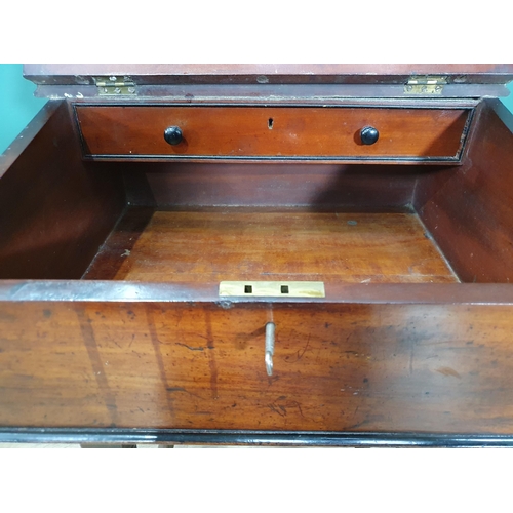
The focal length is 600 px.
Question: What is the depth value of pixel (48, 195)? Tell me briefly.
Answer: Pixel (48, 195) sits 640 mm from the camera.

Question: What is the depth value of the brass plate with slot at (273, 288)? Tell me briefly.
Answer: The brass plate with slot at (273, 288) sits 487 mm from the camera.

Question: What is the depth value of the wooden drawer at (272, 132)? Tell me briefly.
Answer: The wooden drawer at (272, 132) sits 692 mm from the camera.

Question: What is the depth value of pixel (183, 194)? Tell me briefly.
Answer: Pixel (183, 194) sits 809 mm from the camera.

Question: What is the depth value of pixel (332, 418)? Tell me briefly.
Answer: Pixel (332, 418) sits 546 mm from the camera.

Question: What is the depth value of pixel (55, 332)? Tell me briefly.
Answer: Pixel (55, 332) sits 497 mm from the camera.

